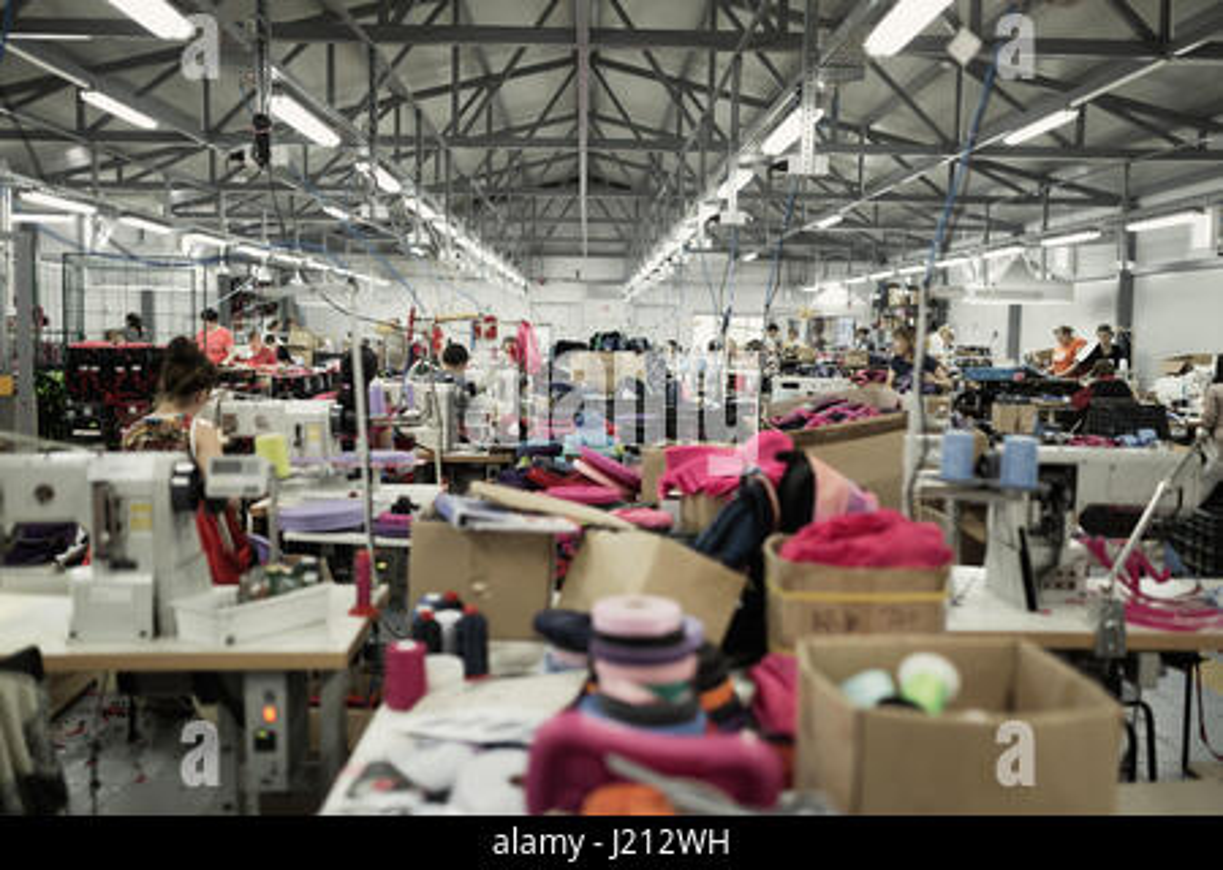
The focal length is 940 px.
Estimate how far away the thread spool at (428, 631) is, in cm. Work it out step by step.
Edge pixels: (429, 608), (429, 653)
True size ≈ 9.6 cm
Size in the image = 653 - 608 = 45 px
Distance = focal length · true size / size in the image = 940 · 9.6 / 45 = 200.5 cm
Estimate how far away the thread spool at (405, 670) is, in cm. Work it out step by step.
Edge pixels: (405, 638), (405, 711)
True size ≈ 14.1 cm
Size in the image = 711 - 638 = 73 px
Distance = focal length · true size / size in the image = 940 · 14.1 / 73 = 181.6 cm
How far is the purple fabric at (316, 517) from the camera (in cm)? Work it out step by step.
Edge pixels: (278, 515), (364, 515)
True size ≈ 32.3 cm
Size in the image = 364 - 278 = 86 px
Distance = focal length · true size / size in the image = 940 · 32.3 / 86 = 353.0 cm
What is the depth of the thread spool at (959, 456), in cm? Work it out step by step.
Edge pixels: (957, 429), (957, 482)
True size ≈ 13.0 cm
Size in the image = 482 - 429 = 53 px
Distance = focal length · true size / size in the image = 940 · 13.0 / 53 = 230.6 cm
